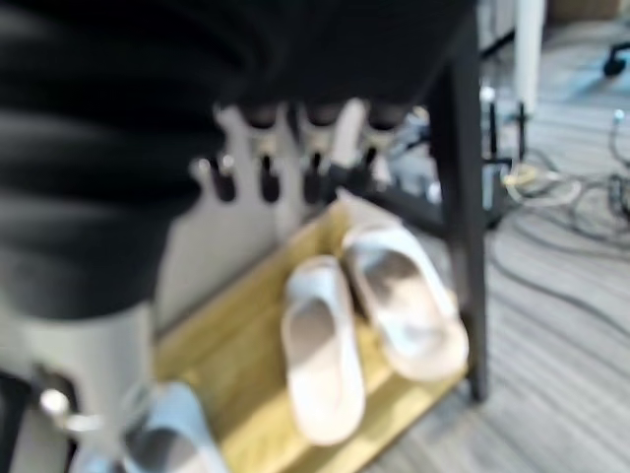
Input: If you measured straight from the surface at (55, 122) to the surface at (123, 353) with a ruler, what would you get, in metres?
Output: 0.089 metres
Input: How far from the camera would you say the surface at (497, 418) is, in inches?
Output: 22.2 inches
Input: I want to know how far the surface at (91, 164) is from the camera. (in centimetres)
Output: 5.7 centimetres
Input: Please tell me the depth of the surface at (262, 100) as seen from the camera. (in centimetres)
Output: 8.9 centimetres
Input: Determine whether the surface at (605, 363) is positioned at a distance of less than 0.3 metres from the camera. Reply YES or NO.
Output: NO
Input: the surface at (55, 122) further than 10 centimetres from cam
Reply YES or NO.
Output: NO
